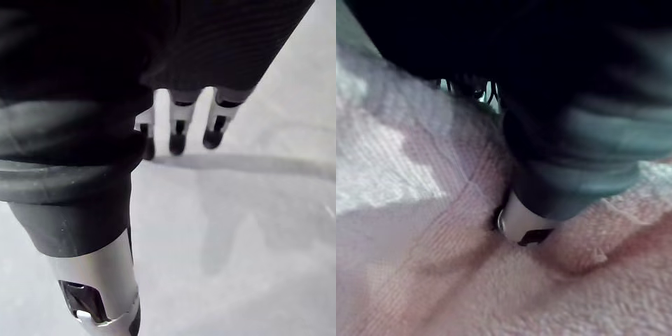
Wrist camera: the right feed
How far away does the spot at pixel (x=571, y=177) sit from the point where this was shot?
Approx. 7.6cm.
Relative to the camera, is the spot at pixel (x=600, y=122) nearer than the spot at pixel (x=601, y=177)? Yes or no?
Yes.
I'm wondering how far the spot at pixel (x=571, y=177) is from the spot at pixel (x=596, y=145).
Approx. 1.8cm.
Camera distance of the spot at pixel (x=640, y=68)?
Approx. 4.5cm.
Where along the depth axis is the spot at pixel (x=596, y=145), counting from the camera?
Approx. 6.2cm.
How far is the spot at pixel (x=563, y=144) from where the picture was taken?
Approx. 6.3cm.
